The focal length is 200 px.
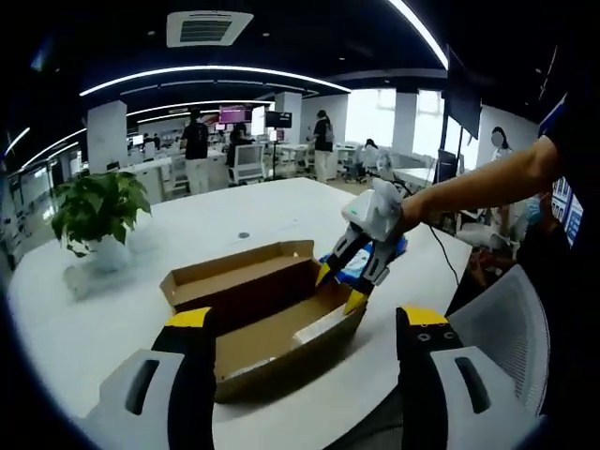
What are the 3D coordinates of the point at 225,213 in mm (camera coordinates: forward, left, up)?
(796, 350, 41)

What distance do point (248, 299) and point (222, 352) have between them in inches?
4.50

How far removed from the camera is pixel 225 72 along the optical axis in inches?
144.94

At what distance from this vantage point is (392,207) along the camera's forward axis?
9.32 inches

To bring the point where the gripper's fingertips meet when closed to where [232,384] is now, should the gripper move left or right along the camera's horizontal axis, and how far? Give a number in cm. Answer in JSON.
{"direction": "left", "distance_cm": 9.2}

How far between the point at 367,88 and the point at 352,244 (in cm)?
617.7

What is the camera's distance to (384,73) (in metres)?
3.434

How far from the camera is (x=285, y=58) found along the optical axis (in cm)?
339.9

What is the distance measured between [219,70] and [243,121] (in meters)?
2.311

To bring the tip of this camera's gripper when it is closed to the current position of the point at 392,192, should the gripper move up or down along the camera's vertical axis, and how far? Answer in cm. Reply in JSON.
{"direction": "up", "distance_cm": 8.9}

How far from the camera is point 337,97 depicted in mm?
5452

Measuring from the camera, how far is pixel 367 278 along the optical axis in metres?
0.277

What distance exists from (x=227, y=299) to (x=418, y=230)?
0.754 metres

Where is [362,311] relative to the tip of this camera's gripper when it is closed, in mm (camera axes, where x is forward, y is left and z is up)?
(178, -95, -99)

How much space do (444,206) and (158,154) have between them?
5.846m

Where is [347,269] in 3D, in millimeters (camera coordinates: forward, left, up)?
(457, -95, -111)

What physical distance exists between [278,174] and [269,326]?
4.297m

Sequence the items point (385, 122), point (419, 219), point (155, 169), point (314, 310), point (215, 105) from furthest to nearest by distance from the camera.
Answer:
point (215, 105), point (385, 122), point (155, 169), point (314, 310), point (419, 219)

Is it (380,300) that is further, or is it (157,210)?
(157,210)

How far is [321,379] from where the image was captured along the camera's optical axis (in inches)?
9.63

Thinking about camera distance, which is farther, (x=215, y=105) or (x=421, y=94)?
(x=215, y=105)

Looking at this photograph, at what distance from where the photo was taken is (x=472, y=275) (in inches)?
26.41

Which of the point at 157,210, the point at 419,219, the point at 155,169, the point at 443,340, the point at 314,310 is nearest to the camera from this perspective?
the point at 443,340

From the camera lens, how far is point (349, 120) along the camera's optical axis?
17.701 ft

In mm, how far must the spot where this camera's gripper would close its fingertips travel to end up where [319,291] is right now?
298

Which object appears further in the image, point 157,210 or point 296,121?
point 296,121

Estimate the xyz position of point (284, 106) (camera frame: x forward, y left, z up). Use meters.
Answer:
(5.830, 0.776, 3.920)
